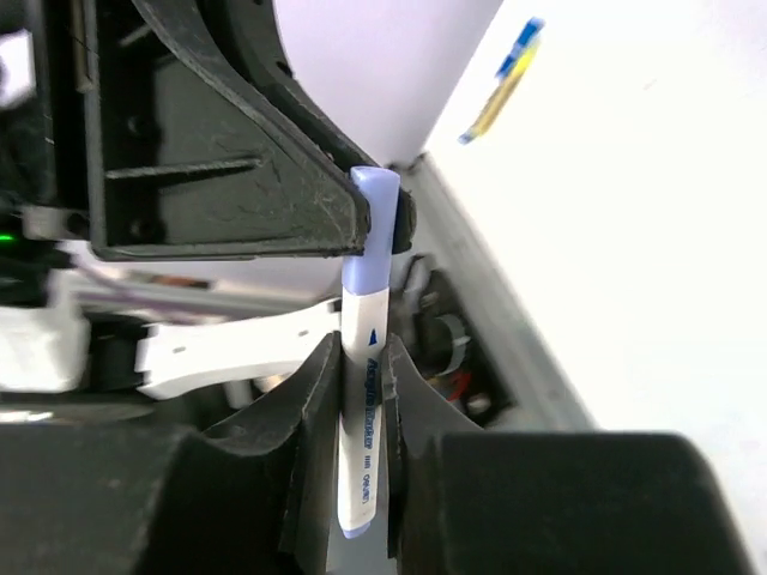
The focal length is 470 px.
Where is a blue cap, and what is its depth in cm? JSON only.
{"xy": [366, 272], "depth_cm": 11.8}
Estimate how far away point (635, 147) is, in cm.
36.1
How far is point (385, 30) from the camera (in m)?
0.574
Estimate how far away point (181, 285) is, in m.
0.678
